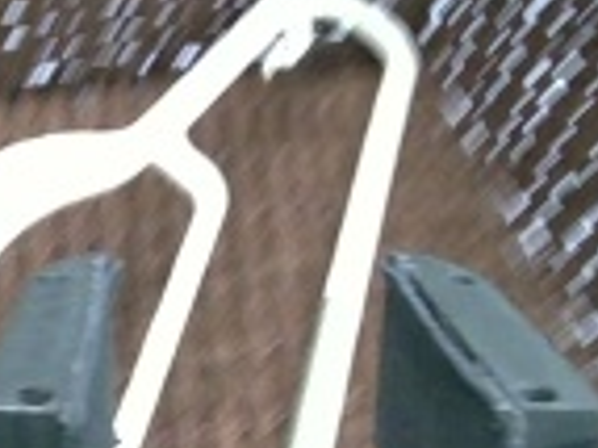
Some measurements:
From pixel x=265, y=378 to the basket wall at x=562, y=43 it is 14.3 centimetres.
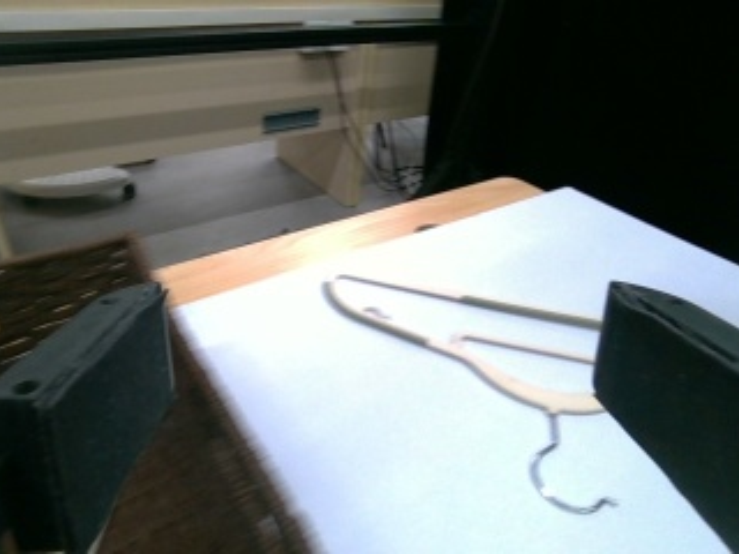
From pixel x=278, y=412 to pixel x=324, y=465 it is 5.5 centimetres.
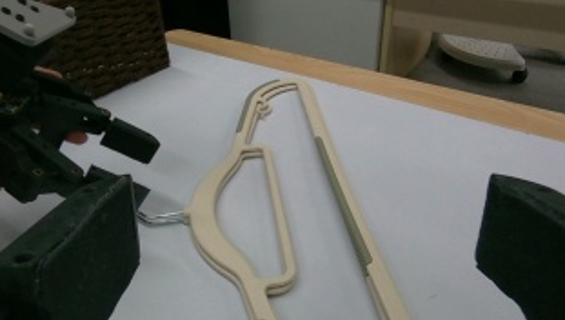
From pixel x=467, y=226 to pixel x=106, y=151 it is 32.7 centimetres.
